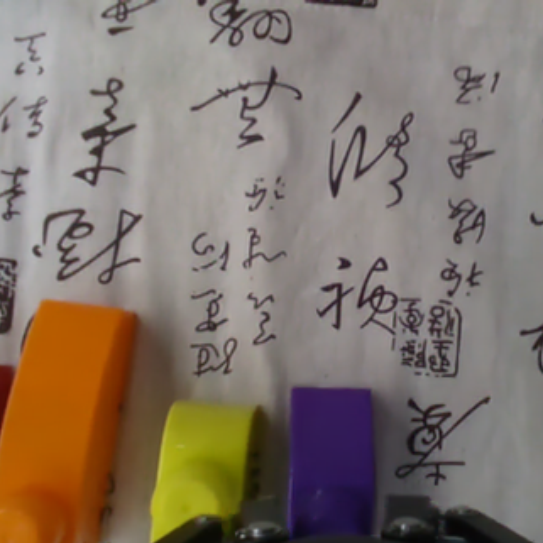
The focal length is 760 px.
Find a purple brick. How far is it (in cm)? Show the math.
Position in the image: (334, 489)
Endpoints: (291, 462), (372, 462)
Span in the image = 372 - 291 = 81 px
Physical span ~ 2.9 cm
Depth = focal length * physical span / span in the image = 760 * 2.9 / 81 = 27.2 cm
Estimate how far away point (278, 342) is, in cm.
31.2
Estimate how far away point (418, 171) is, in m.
0.320
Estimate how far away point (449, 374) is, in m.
0.315
